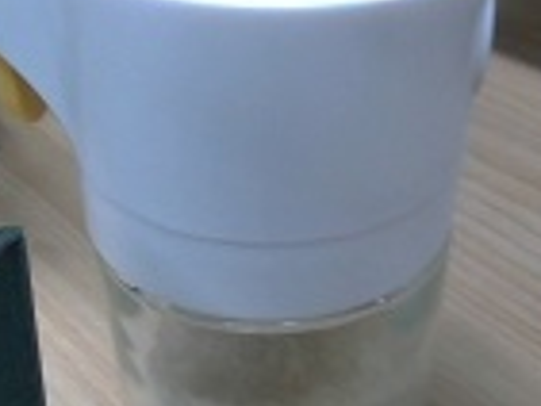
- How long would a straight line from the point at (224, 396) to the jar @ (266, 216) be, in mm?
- 48 millimetres or so.
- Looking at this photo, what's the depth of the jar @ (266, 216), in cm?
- It's roughly 14.2 centimetres from the lens.
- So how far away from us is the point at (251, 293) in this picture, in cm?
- I'd say 15.2 centimetres.
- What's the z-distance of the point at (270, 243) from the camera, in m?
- Somewhere near 0.145 metres.
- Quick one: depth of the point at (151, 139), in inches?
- The point at (151, 139) sits about 5.5 inches away.
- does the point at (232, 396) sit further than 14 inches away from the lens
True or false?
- false
